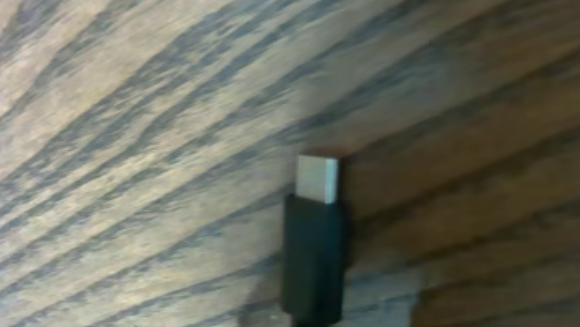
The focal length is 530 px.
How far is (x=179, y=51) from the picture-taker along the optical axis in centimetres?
9.7

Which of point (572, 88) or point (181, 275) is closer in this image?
point (572, 88)

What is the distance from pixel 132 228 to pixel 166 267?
0.036 ft

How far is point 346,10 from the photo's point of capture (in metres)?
0.08

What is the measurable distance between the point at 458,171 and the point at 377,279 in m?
0.03

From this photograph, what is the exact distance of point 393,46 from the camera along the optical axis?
0.08m

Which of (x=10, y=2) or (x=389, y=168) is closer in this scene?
(x=389, y=168)

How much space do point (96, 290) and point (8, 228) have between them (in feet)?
0.09

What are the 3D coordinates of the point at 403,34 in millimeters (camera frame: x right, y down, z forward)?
(17, -19, 80)

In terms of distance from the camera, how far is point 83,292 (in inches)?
4.97

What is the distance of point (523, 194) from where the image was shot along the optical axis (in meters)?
0.08

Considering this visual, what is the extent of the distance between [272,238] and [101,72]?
46 millimetres

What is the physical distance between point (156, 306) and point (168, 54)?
0.182 ft

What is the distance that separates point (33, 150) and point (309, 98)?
2.65 inches

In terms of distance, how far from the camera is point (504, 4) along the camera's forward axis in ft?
0.24

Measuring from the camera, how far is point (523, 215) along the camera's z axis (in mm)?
79

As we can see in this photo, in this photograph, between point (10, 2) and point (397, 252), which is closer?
point (397, 252)

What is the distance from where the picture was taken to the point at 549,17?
7.1 centimetres

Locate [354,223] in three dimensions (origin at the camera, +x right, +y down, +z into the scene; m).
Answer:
(0.012, 0.011, 0.092)

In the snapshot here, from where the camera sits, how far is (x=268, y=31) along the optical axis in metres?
0.09

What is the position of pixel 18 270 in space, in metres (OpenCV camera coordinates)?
(-0.068, 0.027, 0.134)
